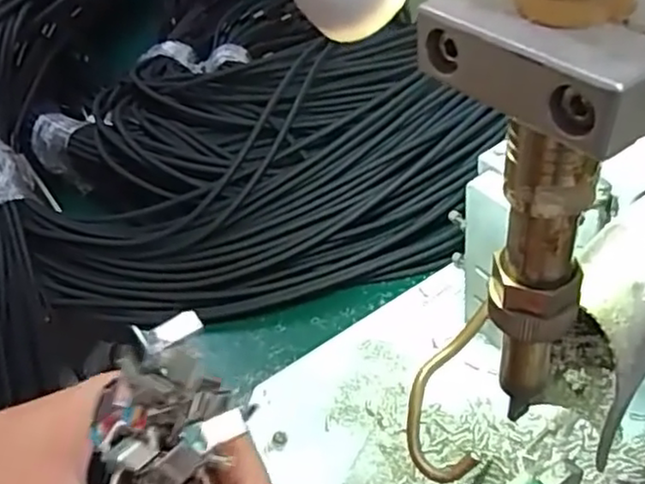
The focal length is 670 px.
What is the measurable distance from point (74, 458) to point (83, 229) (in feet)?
0.690

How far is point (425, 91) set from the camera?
1.250 feet

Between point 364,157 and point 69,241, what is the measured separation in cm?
17.4

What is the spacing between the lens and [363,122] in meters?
0.386

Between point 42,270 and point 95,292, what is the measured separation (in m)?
0.035

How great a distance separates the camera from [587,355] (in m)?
0.195

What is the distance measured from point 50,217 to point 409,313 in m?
0.212

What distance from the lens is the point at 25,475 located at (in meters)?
0.192

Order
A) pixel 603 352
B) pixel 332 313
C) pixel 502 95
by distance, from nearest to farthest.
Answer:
pixel 502 95
pixel 603 352
pixel 332 313

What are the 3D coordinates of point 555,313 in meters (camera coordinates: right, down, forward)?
(0.050, 0.015, 0.144)

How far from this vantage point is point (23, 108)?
44.3 cm

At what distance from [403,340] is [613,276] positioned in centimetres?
15.2

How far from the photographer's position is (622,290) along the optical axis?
0.168m

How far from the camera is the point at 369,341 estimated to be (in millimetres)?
316

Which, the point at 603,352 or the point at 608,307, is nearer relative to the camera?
the point at 608,307

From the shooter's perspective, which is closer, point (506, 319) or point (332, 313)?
point (506, 319)

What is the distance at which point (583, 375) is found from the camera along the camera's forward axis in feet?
0.648

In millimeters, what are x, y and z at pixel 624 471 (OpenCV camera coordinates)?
(114, 87, 256)

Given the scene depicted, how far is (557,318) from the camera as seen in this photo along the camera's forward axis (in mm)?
144

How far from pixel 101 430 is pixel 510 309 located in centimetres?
11.9

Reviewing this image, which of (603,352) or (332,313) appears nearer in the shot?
(603,352)

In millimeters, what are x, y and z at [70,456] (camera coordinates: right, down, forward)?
(-73, 62, 194)

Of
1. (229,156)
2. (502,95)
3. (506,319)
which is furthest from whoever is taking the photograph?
(229,156)
